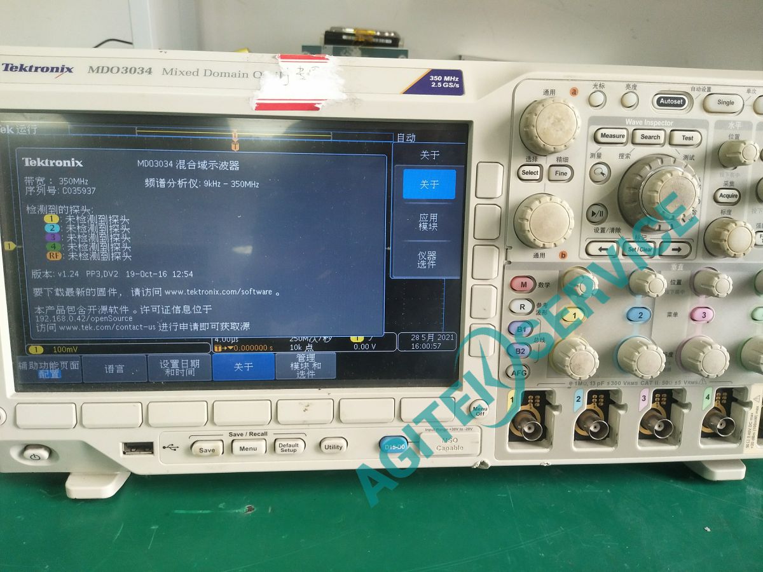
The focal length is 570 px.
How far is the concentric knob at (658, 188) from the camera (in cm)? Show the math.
Edges: (617, 192), (700, 192)
Actual span: about 3.6 cm
Apparent span = 700 - 617 = 83 px
Depth = focal length * actual span / apparent span = 570 * 3.6 / 83 = 24.7 cm
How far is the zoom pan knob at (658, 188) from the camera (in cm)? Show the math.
Edges: (617, 191), (700, 191)
Actual span: about 3.6 cm
Apparent span = 700 - 617 = 83 px
Depth = focal length * actual span / apparent span = 570 * 3.6 / 83 = 24.7 cm
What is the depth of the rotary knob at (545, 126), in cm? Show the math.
Edges: (518, 125), (579, 125)
Actual span: about 2.6 cm
Apparent span = 579 - 518 = 61 px
Depth = focal length * actual span / apparent span = 570 * 2.6 / 61 = 24.3 cm
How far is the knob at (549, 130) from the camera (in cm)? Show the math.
Edges: (518, 126), (579, 126)
Actual span: about 2.6 cm
Apparent span = 579 - 518 = 61 px
Depth = focal length * actual span / apparent span = 570 * 2.6 / 61 = 24.3 cm
